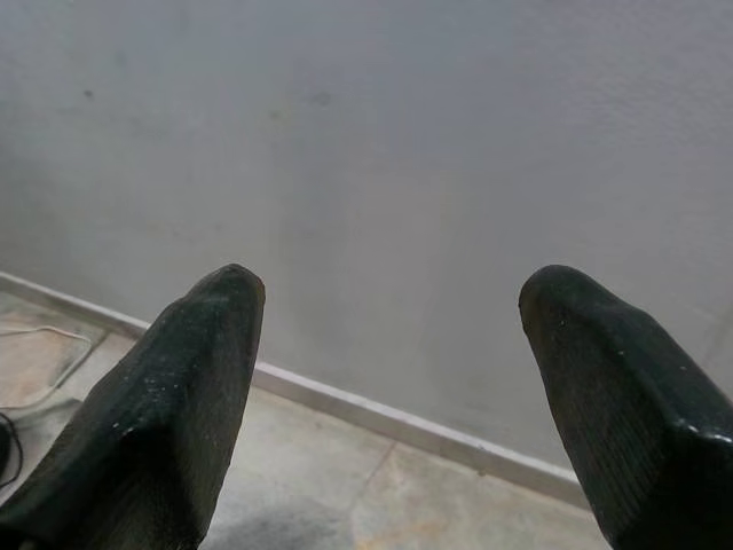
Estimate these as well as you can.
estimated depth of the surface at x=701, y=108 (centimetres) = 41.1
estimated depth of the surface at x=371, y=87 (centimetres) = 51.9
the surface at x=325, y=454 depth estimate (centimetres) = 92.5
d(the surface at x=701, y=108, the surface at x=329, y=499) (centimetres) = 81.7
